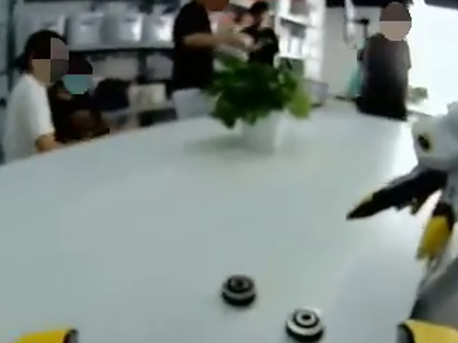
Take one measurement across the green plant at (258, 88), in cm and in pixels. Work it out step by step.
True size ~ 28.5 cm
Edges: (213, 95), (301, 83)
Size in the image = sqrt((301 - 213)**2 + (95 - 83)**2) = 89 px
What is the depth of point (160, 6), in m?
2.547
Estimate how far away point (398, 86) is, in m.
1.796
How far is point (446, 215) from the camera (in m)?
0.256
